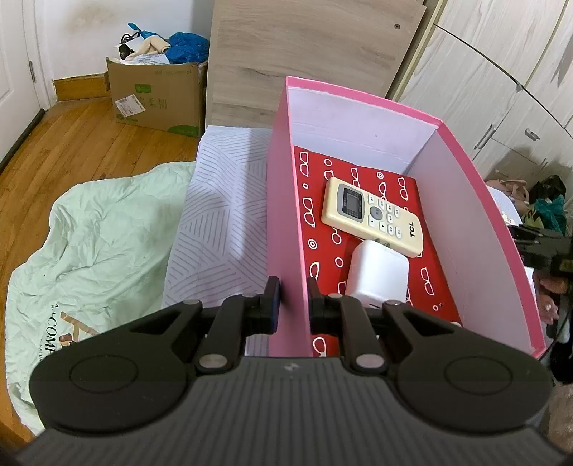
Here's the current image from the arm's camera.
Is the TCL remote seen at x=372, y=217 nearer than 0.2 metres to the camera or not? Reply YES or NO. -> NO.
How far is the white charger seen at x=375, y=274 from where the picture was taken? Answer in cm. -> Looks like 21.5 centimetres.
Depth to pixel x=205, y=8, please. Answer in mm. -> The depth is 667 millimetres.
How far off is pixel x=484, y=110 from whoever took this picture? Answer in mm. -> Its depth is about 586 millimetres.
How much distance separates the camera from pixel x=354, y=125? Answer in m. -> Roughly 0.294 metres.
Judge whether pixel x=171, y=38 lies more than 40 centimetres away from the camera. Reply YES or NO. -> YES.
